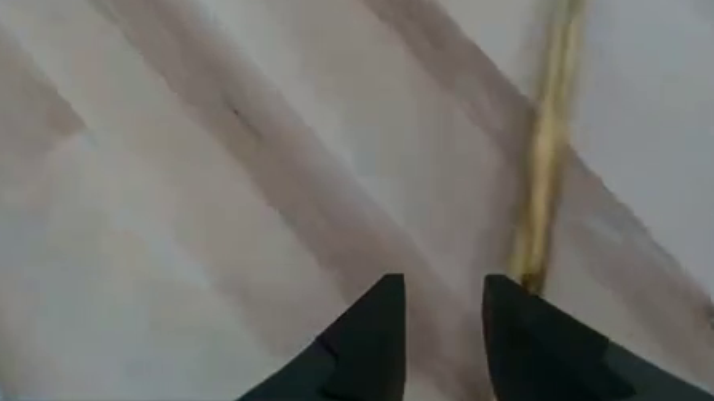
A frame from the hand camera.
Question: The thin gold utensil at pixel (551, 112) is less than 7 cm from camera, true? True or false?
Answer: false

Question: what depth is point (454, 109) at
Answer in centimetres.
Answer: roughly 12.3 cm

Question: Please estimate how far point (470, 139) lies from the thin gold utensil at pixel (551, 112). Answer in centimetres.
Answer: roughly 2.0 cm

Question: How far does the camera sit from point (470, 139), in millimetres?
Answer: roughly 122 mm

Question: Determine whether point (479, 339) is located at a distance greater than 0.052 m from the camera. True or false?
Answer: true

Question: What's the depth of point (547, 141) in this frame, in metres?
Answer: roughly 0.119 m

